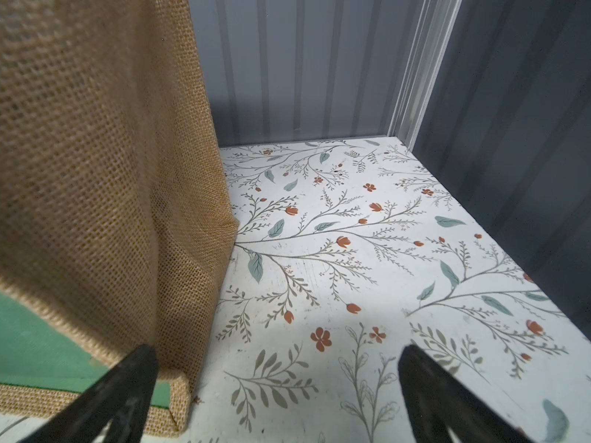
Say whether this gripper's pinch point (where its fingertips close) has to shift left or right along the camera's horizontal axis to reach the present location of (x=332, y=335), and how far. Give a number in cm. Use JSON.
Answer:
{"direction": "right", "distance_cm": 3.5}

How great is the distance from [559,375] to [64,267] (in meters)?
0.305

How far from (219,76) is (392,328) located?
1.277 feet

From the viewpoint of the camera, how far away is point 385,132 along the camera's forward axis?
1.569ft

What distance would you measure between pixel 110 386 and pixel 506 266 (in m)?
0.326

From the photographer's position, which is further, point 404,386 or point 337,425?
point 337,425

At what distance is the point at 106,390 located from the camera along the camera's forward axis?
2.70 inches

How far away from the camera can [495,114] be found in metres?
0.336

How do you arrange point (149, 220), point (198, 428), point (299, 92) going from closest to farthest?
point (149, 220) → point (198, 428) → point (299, 92)

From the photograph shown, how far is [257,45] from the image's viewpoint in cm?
36.0

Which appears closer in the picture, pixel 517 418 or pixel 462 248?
pixel 517 418

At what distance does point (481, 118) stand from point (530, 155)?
0.281 ft

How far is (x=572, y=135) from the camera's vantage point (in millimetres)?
261

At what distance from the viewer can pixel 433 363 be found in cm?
8.3

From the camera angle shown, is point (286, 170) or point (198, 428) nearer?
point (198, 428)

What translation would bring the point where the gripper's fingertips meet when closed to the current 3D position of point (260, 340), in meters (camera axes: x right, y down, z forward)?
(-0.023, 0.040, 0.102)

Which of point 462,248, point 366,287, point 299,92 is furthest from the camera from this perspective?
point 299,92

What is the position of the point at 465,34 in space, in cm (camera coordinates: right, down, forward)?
(24.2, -25.0, 36.7)

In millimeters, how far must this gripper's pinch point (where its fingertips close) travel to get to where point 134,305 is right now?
74

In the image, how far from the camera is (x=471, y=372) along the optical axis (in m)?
0.191

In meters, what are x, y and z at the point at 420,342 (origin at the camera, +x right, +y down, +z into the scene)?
(0.098, 0.089, 0.204)

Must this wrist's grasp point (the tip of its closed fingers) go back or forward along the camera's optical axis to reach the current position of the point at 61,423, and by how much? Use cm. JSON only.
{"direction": "back", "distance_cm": 3.8}

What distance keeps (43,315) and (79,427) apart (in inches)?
1.43

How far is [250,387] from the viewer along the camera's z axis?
0.175m

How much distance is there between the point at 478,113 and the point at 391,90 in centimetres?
13.6

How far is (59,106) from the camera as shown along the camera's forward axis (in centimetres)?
7.3

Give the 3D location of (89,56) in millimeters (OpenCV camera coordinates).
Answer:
(-71, -53, 80)
